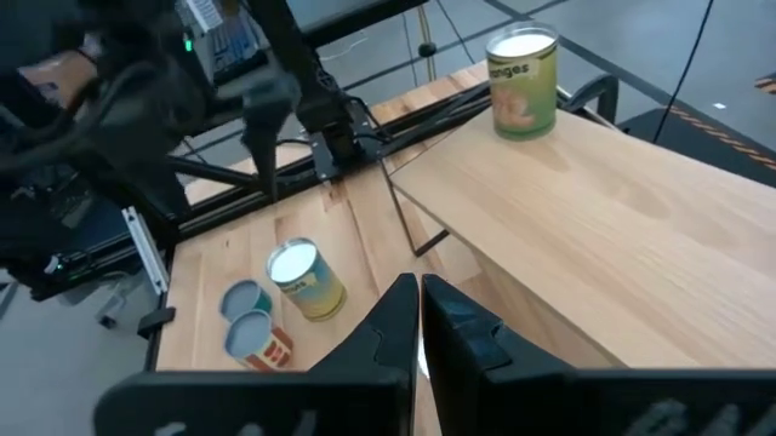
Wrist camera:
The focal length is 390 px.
how far do I still have to push forward to be even with the tuna can at (257,344)
Answer:
28.6 cm.
left/right distance from the fingertips to the tuna can at (257,344)
Answer:
16.0 cm left.
To aim straight at the tuna can at (257,344), how far up or down in the end effector's frame should the gripper travel?
Answer:
24.5 cm down.
